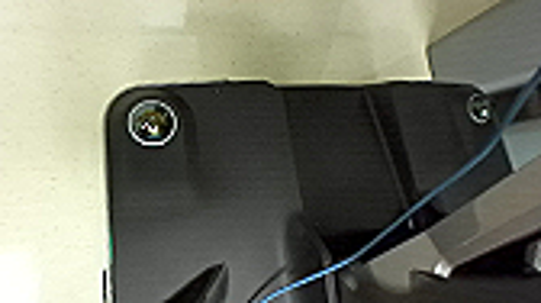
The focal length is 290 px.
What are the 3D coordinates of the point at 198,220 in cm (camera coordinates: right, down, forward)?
(-8.4, 8.1, 34.1)

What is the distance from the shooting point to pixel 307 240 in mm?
355

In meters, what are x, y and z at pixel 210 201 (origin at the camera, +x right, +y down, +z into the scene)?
(-0.070, 0.060, 0.348)

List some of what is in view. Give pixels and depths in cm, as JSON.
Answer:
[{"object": "dark robot plate", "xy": [265, 185], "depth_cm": 36.5}]

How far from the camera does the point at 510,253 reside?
0.243m

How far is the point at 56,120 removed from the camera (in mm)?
565

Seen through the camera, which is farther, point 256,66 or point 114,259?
point 256,66

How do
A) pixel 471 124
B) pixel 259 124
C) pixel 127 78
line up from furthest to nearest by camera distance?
pixel 127 78 → pixel 471 124 → pixel 259 124

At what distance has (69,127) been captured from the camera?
1.870ft

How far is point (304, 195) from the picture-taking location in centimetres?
40.6

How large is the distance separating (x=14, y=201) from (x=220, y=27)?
54.7 cm

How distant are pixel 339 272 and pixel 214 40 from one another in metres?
0.586

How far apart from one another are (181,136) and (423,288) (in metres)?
0.282

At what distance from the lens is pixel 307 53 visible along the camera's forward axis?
2.537 feet

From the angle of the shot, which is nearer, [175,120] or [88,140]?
[175,120]

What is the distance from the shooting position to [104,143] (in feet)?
1.078

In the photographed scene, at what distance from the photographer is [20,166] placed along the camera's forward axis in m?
0.536

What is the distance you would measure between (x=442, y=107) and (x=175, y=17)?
589 millimetres
